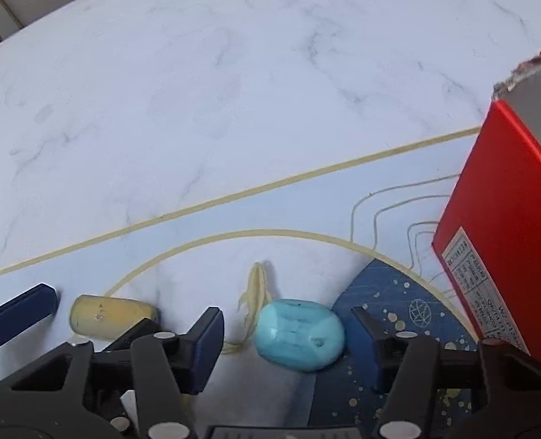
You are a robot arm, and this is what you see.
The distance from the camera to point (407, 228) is 18.6 centimeters.
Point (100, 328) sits 16.8 centimeters from the camera.
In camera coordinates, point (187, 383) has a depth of 9.4 centimeters.
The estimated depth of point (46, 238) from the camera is 22.9 centimeters.
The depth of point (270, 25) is 26.5 centimeters.
